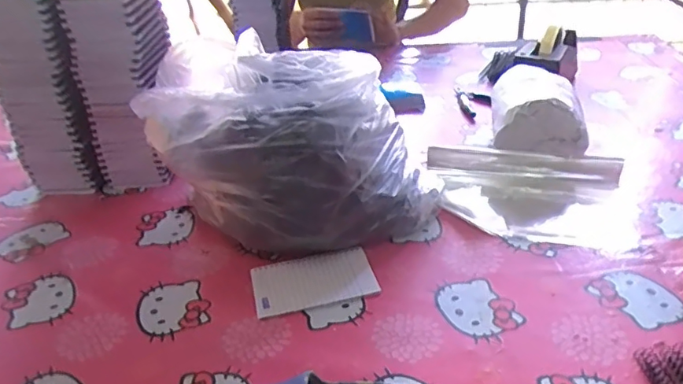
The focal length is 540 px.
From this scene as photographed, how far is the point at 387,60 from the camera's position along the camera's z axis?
45.55 inches

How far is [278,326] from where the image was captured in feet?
1.803

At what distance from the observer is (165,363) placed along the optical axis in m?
0.512

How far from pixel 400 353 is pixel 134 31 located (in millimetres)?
518

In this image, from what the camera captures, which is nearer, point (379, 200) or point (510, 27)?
point (379, 200)

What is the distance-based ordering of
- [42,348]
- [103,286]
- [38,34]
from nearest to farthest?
[42,348] → [103,286] → [38,34]

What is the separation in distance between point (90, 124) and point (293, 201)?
36.7 cm

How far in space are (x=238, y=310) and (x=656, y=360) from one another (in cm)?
40.0

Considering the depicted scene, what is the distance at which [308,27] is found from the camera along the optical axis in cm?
123.9

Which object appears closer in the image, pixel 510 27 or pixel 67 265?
pixel 67 265

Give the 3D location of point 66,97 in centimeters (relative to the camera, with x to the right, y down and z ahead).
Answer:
(-37.3, -12.8, 73.4)

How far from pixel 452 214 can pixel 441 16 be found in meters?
0.838

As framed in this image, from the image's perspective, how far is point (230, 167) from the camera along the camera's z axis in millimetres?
588

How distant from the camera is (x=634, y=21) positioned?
1.770 m

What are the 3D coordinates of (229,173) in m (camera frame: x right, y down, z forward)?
(-0.122, -0.020, 0.590)

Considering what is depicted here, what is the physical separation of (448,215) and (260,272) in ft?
0.810

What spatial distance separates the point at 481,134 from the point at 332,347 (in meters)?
0.485

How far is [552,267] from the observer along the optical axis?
594mm

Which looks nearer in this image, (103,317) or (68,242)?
(103,317)

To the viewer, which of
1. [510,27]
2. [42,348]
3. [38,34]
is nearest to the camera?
[42,348]

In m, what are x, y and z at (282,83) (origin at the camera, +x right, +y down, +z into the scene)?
(-0.061, -0.113, 0.566)

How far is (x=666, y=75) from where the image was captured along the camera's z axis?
3.415 ft

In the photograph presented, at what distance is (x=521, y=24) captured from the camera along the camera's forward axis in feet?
5.913
